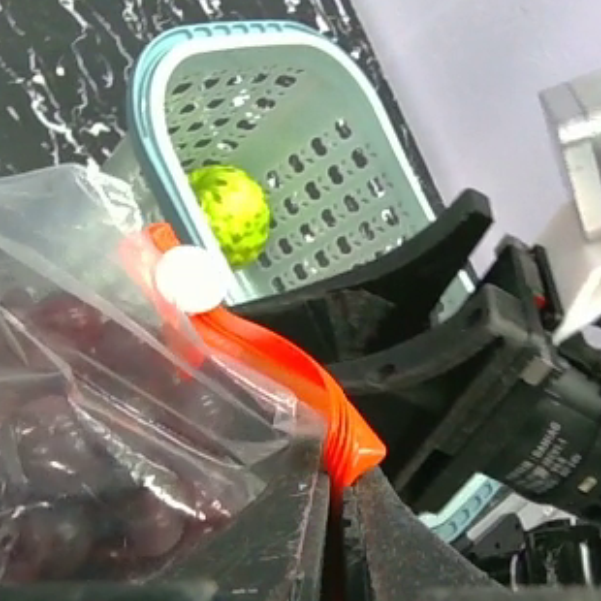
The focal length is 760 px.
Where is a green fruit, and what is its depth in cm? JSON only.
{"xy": [231, 196], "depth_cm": 49.7}
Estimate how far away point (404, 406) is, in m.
0.239
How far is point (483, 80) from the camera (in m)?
0.834
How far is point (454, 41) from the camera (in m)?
0.842
